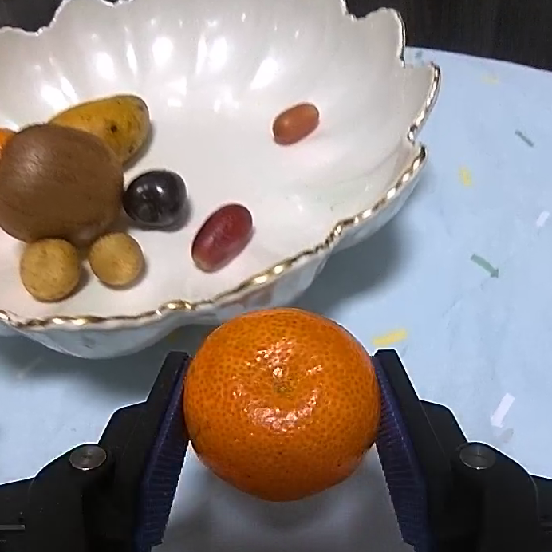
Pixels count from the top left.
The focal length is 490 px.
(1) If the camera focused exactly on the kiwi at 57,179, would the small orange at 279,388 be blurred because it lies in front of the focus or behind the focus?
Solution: In front of the focus
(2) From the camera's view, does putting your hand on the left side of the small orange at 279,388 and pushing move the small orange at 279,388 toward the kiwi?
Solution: No
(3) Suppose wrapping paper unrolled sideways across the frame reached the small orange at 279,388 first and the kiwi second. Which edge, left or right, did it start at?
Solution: Right
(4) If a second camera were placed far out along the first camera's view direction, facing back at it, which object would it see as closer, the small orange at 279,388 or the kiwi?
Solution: The kiwi
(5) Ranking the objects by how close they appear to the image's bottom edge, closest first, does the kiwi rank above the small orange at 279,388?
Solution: No
